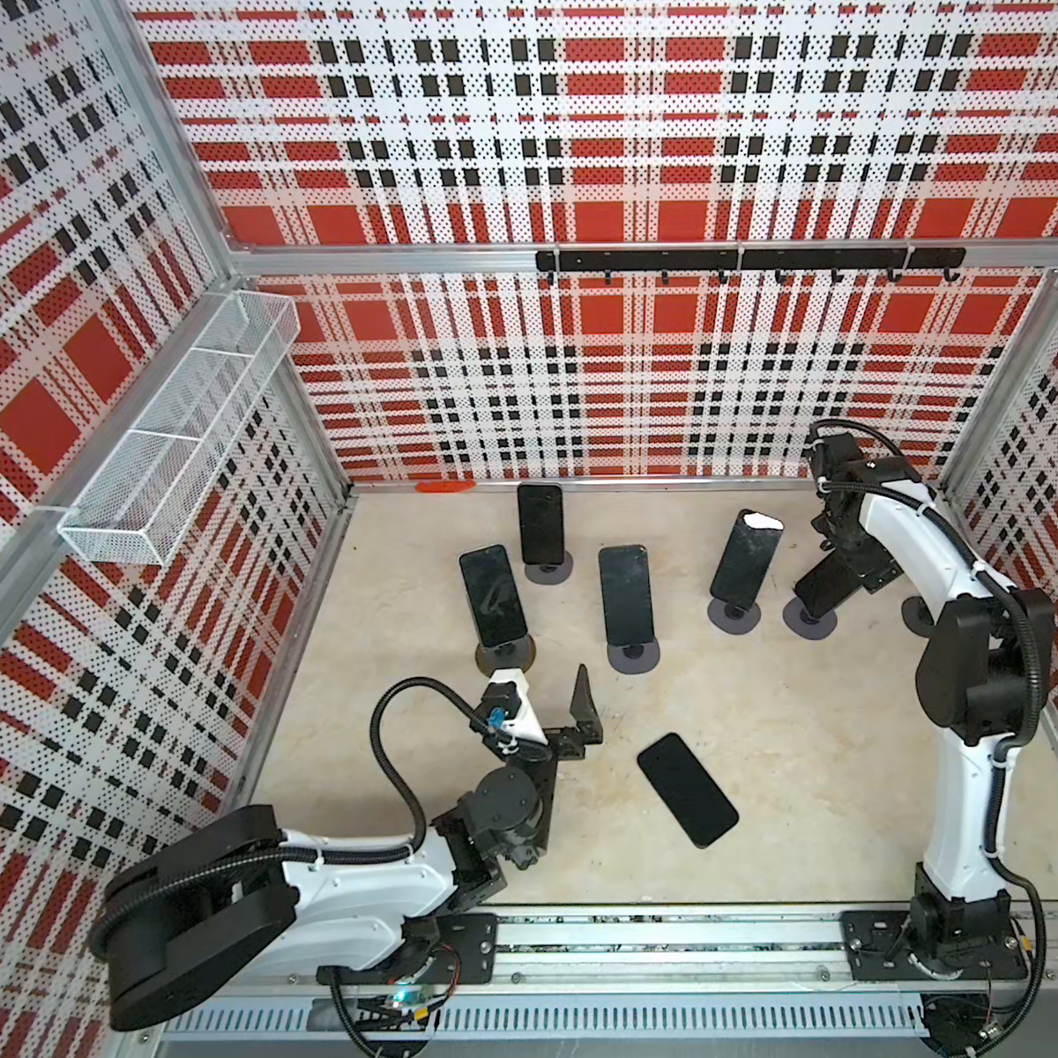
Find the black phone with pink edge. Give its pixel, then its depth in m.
(751, 547), 0.970 m
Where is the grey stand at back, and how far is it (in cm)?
(547, 573), 110.5 cm
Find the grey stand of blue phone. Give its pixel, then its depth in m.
(800, 622), 1.034 m
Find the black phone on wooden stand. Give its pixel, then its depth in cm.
(490, 578), 91.8 cm
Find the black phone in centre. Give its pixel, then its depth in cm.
(627, 601), 93.8 cm
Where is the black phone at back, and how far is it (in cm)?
(541, 508), 101.1 cm
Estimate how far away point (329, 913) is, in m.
0.50
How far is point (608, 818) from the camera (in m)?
0.85
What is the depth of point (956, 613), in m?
0.55
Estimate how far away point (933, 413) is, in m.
1.16
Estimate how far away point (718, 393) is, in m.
1.14
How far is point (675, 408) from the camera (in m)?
1.17
